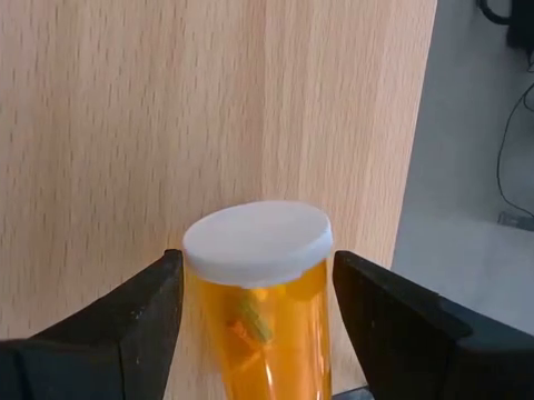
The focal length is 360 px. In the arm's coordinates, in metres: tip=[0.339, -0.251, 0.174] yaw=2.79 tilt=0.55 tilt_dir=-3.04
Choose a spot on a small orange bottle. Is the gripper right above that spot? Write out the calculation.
Small orange bottle: at (258, 245)
Going straight down, the gripper lands at: (265, 262)
Error right in the image ≈ -0.002 m
Error up in the image ≈ 0.006 m
Image right, in the arm's axes = (cos(yaw), sin(yaw)) = (cos(2.79), sin(2.79)) = (-0.939, 0.344)
Image up, in the arm's axes = (-sin(yaw), cos(yaw)) = (-0.344, -0.939)
Move = error right · image right + error up · image up = -0.002 · (-0.939, 0.344) + 0.006 · (-0.344, -0.939) = (0.000, -0.006) m
Goal = tip + move = (0.339, -0.251) + (0.000, -0.006) = (0.339, -0.257) m
Distance to move = √(0.000² + (-0.006)²) = 0.006 m
Lined up (within 0.02 m)? 0.006 < 0.02, so yes
